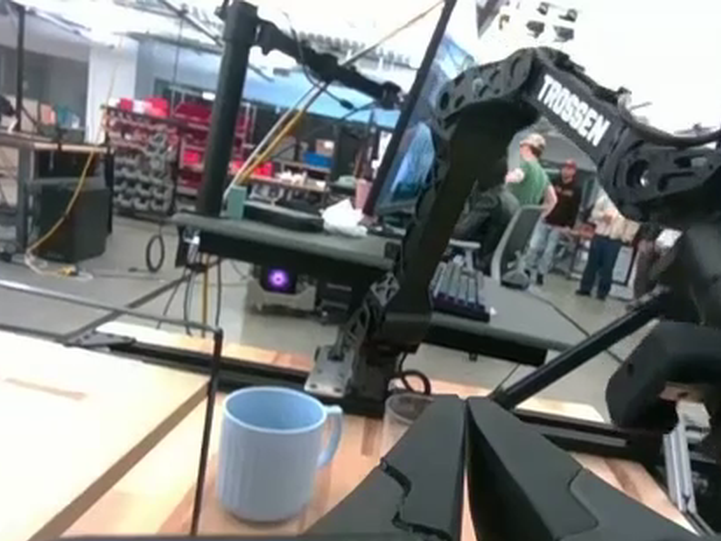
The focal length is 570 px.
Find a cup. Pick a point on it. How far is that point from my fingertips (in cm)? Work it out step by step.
Where the fingertips would meet: at (465, 420), depth ≈ 11.0 cm
Cup: at (277, 454), depth ≈ 44.0 cm
Forward = object depth − fingertip depth = 44.0 − 11.0 = 33.0 cm
Right of the fingertips ≈ -11.5 cm
Down from the fingertips ≈ 8.4 cm
Total distance = √(forward² + right² + down²) = √(33.0² + (-11.5)² + 8.4²) = 35.9 cm
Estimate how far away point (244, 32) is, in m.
0.994
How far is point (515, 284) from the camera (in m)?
1.522
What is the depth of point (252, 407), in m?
0.487
